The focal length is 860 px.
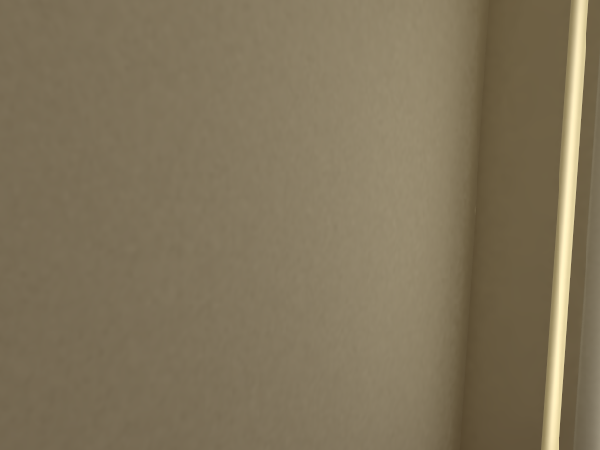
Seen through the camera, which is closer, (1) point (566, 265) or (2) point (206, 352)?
(2) point (206, 352)

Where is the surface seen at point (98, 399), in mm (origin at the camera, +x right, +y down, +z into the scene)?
(-458, 398, 2018)

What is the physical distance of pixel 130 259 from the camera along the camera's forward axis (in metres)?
2.05

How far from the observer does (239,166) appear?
232 cm

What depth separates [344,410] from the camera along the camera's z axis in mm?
2824

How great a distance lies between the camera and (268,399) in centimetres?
251

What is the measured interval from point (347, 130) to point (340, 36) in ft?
0.97

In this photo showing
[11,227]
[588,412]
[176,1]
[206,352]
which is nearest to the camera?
[11,227]

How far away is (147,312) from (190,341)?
0.58ft

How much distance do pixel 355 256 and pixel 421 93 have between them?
676mm

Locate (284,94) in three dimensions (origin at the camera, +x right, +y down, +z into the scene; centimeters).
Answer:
(-5, -37, 244)

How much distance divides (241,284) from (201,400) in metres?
0.32

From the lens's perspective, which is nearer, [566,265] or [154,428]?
[154,428]

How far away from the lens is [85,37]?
1.90m

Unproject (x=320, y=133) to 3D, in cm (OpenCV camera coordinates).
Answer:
(6, -28, 259)

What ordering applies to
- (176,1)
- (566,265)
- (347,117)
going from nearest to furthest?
(176,1) → (347,117) → (566,265)

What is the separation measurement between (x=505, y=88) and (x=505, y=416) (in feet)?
4.32

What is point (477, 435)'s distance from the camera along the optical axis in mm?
3476

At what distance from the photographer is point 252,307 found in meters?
2.41

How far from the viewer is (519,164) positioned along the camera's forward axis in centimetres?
334

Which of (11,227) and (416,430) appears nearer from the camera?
(11,227)

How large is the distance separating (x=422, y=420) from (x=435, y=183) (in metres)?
0.90

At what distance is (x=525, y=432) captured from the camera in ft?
11.0
